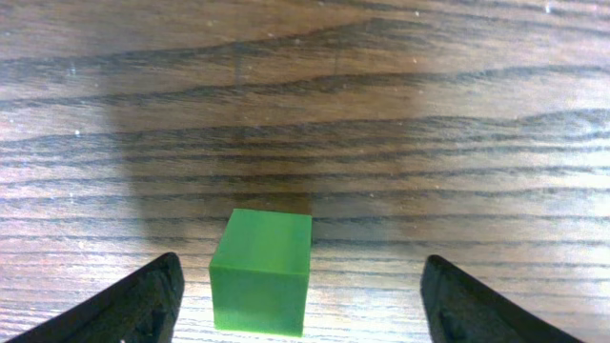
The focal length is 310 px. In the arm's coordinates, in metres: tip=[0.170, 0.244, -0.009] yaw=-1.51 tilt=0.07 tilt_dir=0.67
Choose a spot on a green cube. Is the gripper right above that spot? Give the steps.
Green cube: pixel (261, 272)
Spot straight below the gripper: (304, 270)
Error right in the image ≈ -0.010 m
Error up in the image ≈ 0.014 m
Image right, in the arm's axes = (cos(yaw), sin(yaw)) = (cos(-1.51), sin(-1.51)) = (0.061, -0.998)
Image up, in the arm's axes = (-sin(yaw), cos(yaw)) = (0.998, 0.061)
Move = error right × image right + error up × image up = -0.010 × (0.061, -0.998) + 0.014 × (0.998, 0.061) = (0.013, 0.011) m
New position = tip + move = (0.170, 0.244) + (0.013, 0.011) = (0.183, 0.255) m
Length of the move = √(0.013² + 0.011²) = 0.017 m
Lined up (within 0.02 m)? 0.017 < 0.02, so yes
